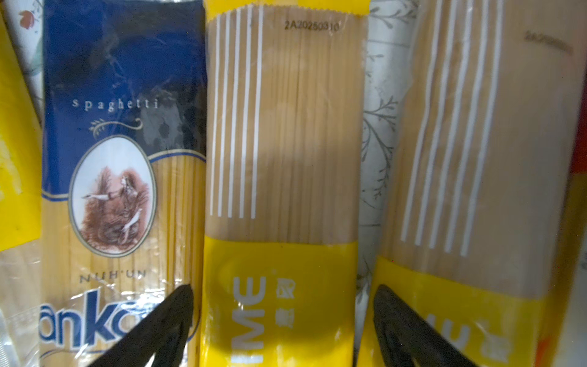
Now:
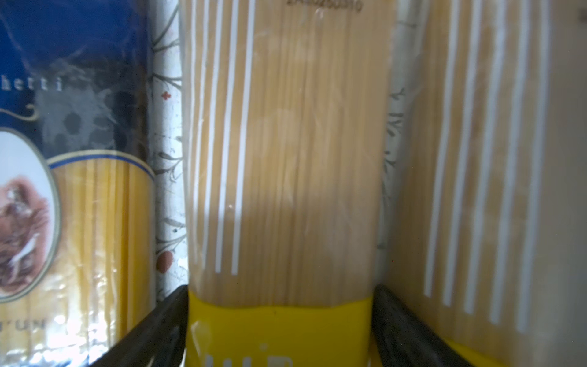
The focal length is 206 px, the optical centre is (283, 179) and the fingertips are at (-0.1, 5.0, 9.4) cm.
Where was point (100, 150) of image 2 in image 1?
[181, 149]
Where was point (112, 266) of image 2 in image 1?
[187, 233]
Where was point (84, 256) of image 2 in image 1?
[170, 225]
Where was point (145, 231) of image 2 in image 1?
[203, 207]
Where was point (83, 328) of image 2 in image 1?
[170, 277]
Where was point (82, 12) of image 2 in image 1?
[169, 53]
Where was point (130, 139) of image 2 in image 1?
[198, 141]
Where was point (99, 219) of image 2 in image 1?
[179, 199]
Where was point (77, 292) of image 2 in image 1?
[166, 251]
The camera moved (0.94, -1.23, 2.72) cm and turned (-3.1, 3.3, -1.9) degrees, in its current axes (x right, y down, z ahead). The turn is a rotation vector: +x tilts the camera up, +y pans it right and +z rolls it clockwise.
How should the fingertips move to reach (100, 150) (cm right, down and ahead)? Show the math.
In image 1: (181, 149)
Lens distortion: small
Without the rotation = (181, 149) rotated by (3.1, -3.3, 1.9) degrees = (166, 133)
Disparity in x = 166 - 100 = 66 px
Pixels from centre = 166 - 283 = -117 px
Depth = (focal length * move right - pixels from centre * move ahead) / disparity = (206 * 0.94 - (-117) * 2.72) / 66 = (193.64 - (-318.24)) / 66 = 511.88 / 66 = 7.8 cm
Right of the camera = (x - centre x) * depth / focal length = (100 - 283) * 7.8 / 206 = -6.9 cm
Down from the camera = (y - centre y) * depth / focal length = (150 - 179) * 7.8 / 206 = -1.1 cm
Offset = (right, down, depth) - fingertips = (-6.9, -1.1, 7.8) - (-0.1, 5.0, 9.4) = (-6.8, -6.1, -1.6) cm
Between the fingers? no
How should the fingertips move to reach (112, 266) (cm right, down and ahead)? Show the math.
In image 1: (187, 233)
Lens distortion: small
Without the rotation = (187, 233) rotated by (3.1, -3.3, 1.9) degrees = (172, 219)
Disparity in x = 172 - 112 = 60 px
Pixels from centre = 172 - 283 = -111 px
Depth = (focal length * move right - pixels from centre * move ahead) / disparity = (206 * 0.94 - (-111) * 2.72) / 60 = (193.64 - (-301.92)) / 60 = 495.56 / 60 = 8.3 cm
Right of the camera ≈ -6.8 cm
Down from the camera ≈ 3.3 cm
Offset = (right, down, depth) - fingertips = (-6.8, 3.3, 8.3) - (-0.1, 5.0, 9.4) = (-6.7, -1.7, -1.1) cm
Between the fingers? no
